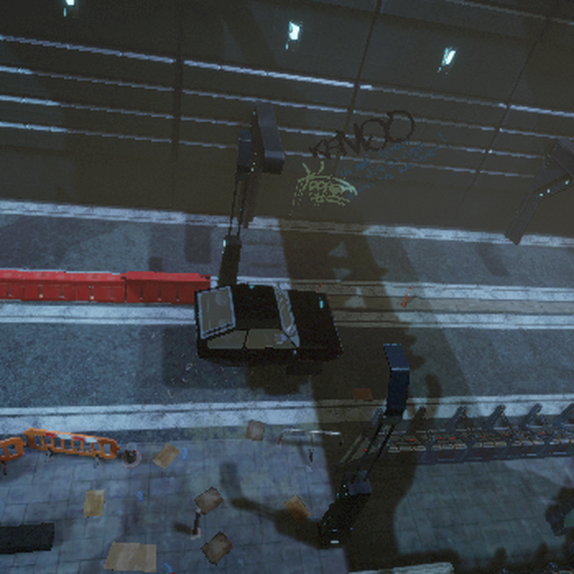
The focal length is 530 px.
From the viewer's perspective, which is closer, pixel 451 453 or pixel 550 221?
pixel 451 453

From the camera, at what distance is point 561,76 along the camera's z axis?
1846 cm

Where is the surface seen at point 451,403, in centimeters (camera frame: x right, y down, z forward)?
(497, 344, 1591)

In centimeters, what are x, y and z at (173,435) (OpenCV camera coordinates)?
(-282, 365, 1369)

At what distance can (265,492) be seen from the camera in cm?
1302

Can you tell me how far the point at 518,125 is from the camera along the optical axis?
1948 cm

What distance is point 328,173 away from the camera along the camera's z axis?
1988 centimetres

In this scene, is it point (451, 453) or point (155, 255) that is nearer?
point (451, 453)

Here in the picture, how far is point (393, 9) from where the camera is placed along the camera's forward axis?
52.1 ft

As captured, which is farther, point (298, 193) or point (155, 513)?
point (298, 193)

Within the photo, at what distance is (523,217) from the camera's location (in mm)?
22301

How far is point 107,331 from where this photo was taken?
1567 centimetres

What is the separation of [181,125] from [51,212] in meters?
5.71

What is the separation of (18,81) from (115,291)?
7142mm

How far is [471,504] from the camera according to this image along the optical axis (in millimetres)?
13698

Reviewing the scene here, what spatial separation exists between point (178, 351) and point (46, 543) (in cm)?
576

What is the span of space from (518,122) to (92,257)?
16.3 m

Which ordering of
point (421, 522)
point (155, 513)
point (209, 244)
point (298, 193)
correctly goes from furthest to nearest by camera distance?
point (298, 193) → point (209, 244) → point (421, 522) → point (155, 513)

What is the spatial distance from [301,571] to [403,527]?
2732 mm

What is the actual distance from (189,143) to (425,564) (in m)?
14.3

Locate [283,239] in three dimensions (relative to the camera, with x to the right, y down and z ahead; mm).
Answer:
(-87, -1921, 20295)

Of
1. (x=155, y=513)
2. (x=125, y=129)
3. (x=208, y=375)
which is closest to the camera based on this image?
(x=155, y=513)

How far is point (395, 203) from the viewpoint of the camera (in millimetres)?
21592
